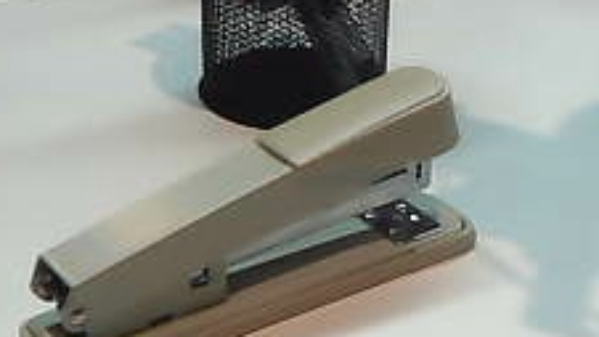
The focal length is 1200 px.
- true width of the stapler at (319, 213): 53 mm
- the stapler at (319, 213) depth from viewpoint: 382 mm
